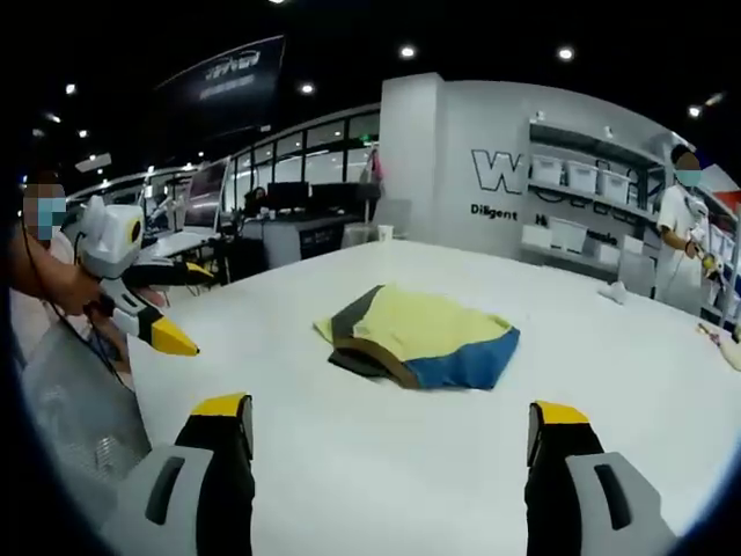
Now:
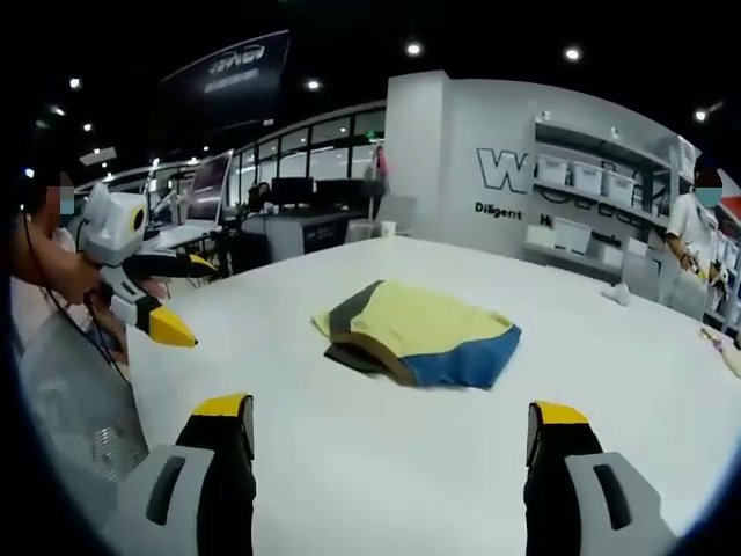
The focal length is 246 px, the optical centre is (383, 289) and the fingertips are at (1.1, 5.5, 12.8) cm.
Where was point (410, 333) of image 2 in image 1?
[411, 336]
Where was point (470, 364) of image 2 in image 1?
[471, 366]
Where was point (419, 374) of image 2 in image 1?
[422, 377]
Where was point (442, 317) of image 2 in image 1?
[442, 321]
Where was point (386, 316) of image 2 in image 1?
[387, 321]
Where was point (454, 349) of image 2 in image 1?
[455, 352]
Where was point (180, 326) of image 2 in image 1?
[181, 336]
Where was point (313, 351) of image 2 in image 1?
[315, 357]
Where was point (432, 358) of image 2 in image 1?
[434, 361]
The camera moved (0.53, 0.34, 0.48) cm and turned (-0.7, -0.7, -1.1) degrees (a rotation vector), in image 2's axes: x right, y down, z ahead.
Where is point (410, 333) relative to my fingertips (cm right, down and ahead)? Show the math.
Match in image 1: (411, 336)
Lens distortion: small
With the camera's turn undone = (411, 336) rotated by (0.7, 0.7, 1.1) degrees = (413, 334)
Disparity in x = 413 - 410 = 3 px, too small to triangulate
Depth by eye: about 34.0 cm
Right of the camera = (x - centre x) * depth / focal length = (410 - 383) * 34.0 / 246 = 3.7 cm
Down from the camera = (y - centre y) * depth / focal length = (333 - 289) * 34.0 / 246 = 6.1 cm
From the fingertips = (right, down, depth) - fingertips = (3.7, 6.1, 34.0) - (1.1, 5.5, 12.8) = (2.6, 0.6, 21.2) cm
Would closing now pinch that exact spot? no
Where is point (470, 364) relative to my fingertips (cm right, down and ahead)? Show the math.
Match in image 1: (471, 366)
Lens distortion: small
With the camera's turn undone = (471, 366) rotated by (0.7, 0.7, 1.1) degrees = (473, 365)
Disparity in x = 473 - 470 = 3 px, too small to triangulate
Depth by eye: about 29.6 cm
Right of the camera: about 11.3 cm
Down from the camera: about 9.7 cm
From the fingertips = (right, down, depth) - fingertips = (11.3, 9.7, 29.6) - (1.1, 5.5, 12.8) = (10.2, 4.2, 16.8) cm
Would closing now pinch that exact spot? no
